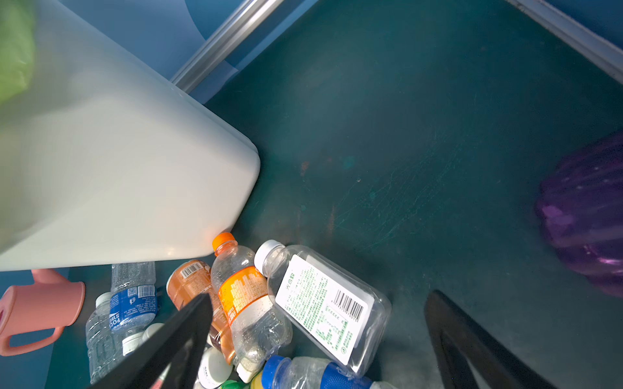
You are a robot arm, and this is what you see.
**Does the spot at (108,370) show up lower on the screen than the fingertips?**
Yes.

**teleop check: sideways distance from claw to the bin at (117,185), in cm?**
Left: 17.7 cm.

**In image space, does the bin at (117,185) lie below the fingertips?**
No.

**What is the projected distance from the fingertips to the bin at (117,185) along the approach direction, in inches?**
Around 4.6 in.

